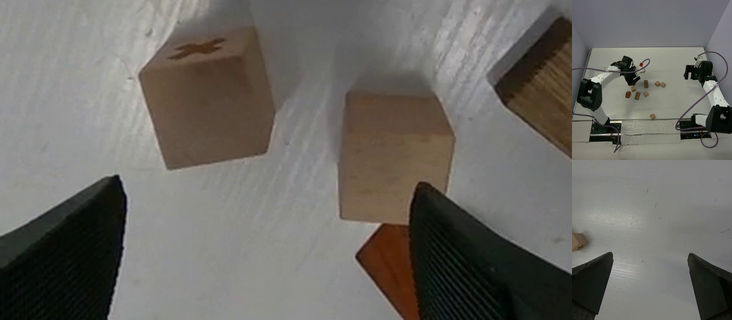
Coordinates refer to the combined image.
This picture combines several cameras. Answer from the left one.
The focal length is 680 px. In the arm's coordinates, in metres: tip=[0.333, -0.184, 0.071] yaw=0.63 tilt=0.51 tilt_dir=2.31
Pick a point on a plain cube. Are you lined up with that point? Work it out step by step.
Plain cube: pixel (396, 153)
Where the gripper would land: (288, 87)
Gap right in the image: about 0.033 m
Gap up in the image: about -0.008 m
Image right, in the arm's axes = (cos(yaw), sin(yaw)) = (cos(0.63), sin(0.63)) = (0.808, 0.589)
Image up, in the arm's axes = (-sin(yaw), cos(yaw)) = (-0.589, 0.808)
Move = gap right * image right + gap up * image up = 0.033 * (0.808, 0.589) + (-0.008) * (-0.589, 0.808) = (0.031, 0.013) m
Goal = tip + move = (0.333, -0.184) + (0.031, 0.013) = (0.364, -0.171) m
Length of the move = sqrt(0.031^2 + 0.013^2) = 0.034 m
Lined up (within 0.02 m)? 0.034 >= 0.02, so no
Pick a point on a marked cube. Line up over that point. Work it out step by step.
Marked cube: pixel (207, 95)
Where the gripper would land: (288, 87)
Gap right in the image: about -0.019 m
Gap up in the image: about 0.008 m
Image right, in the arm's axes = (cos(yaw), sin(yaw)) = (cos(0.63), sin(0.63)) = (0.808, 0.589)
Image up, in the arm's axes = (-sin(yaw), cos(yaw)) = (-0.589, 0.808)
Move = gap right * image right + gap up * image up = -0.019 * (0.808, 0.589) + 0.008 * (-0.589, 0.808) = (-0.020, -0.005) m
Goal = tip + move = (0.333, -0.184) + (-0.020, -0.005) = (0.313, -0.189) m
Length of the move = sqrt((-0.020)^2 + (-0.005)^2) = 0.021 m
Lined up before the move (within 0.02 m)? 0.021 >= 0.02, so no
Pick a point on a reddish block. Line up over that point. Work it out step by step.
Reddish block: pixel (389, 274)
Where the gripper would land: (288, 87)
Gap right in the image: about 0.035 m
Gap up in the image: about -0.062 m
Image right, in the arm's axes = (cos(yaw), sin(yaw)) = (cos(0.63), sin(0.63)) = (0.808, 0.589)
Image up, in the arm's axes = (-sin(yaw), cos(yaw)) = (-0.589, 0.808)
Move = gap right * image right + gap up * image up = 0.035 * (0.808, 0.589) + (-0.062) * (-0.589, 0.808) = (0.065, -0.029) m
Goal = tip + move = (0.333, -0.184) + (0.065, -0.029) = (0.398, -0.213) m
Length of the move = sqrt(0.065^2 + (-0.029)^2) = 0.071 m
Lined up before the move (within 0.02 m)? 0.071 >= 0.02, so no
